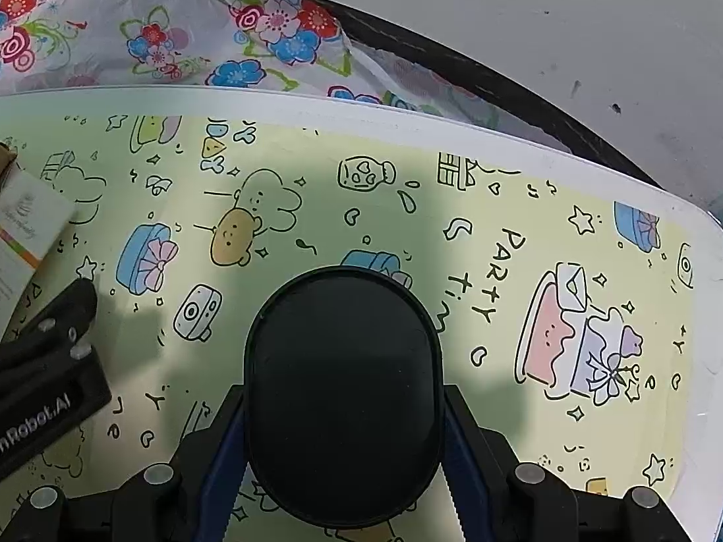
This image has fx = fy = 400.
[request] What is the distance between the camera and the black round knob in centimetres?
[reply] 11.2
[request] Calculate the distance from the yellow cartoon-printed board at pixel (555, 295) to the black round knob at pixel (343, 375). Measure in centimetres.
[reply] 10.1
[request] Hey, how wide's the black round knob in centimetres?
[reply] 5.6
